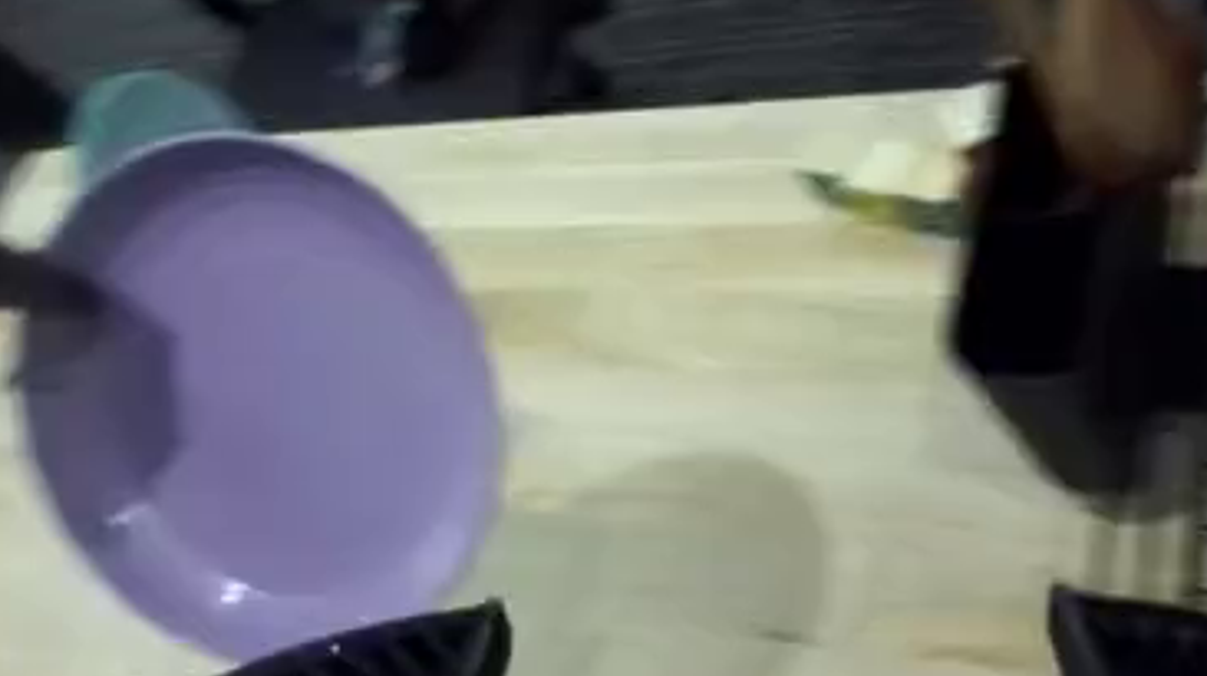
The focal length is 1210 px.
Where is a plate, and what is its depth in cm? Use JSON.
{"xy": [291, 427], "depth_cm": 40.6}
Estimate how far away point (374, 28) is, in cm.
148.5
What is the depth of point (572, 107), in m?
2.166
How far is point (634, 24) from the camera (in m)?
2.228
